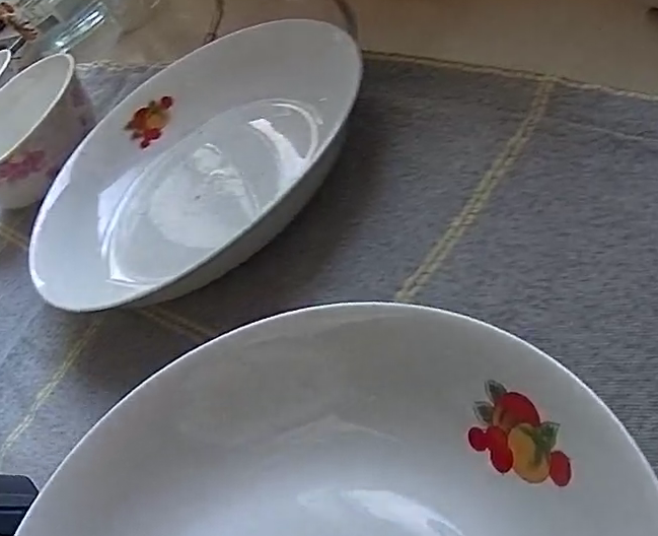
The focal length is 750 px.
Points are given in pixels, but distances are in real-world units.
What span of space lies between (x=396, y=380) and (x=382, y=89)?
213 millimetres

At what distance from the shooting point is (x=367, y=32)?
385mm

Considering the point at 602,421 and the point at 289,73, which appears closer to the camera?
the point at 602,421

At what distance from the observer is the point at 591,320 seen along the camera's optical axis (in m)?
0.216

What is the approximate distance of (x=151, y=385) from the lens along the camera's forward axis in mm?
175

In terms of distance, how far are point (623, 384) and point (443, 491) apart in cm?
7.4

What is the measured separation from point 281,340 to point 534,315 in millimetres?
94

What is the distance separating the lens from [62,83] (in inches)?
17.95

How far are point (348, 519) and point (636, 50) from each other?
230 mm

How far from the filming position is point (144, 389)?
176 millimetres

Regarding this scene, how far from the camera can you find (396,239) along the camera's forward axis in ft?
0.905

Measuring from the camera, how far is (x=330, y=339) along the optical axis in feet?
0.539

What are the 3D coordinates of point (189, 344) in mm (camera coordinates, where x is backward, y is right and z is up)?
(-296, -56, -29)

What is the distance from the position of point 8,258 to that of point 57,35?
29.7 cm

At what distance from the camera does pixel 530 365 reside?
0.136 m

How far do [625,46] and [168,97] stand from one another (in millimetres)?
235

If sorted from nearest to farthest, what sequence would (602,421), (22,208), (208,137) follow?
(602,421)
(208,137)
(22,208)

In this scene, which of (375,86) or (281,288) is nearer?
(281,288)

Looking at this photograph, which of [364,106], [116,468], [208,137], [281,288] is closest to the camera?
[116,468]

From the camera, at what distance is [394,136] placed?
0.316 meters

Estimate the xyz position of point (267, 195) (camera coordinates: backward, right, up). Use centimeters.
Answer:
(-32.2, -2.6, 3.1)

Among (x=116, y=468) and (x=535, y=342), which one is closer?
(x=116, y=468)

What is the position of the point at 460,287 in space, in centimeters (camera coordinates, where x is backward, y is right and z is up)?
(-24.7, 4.3, -0.6)
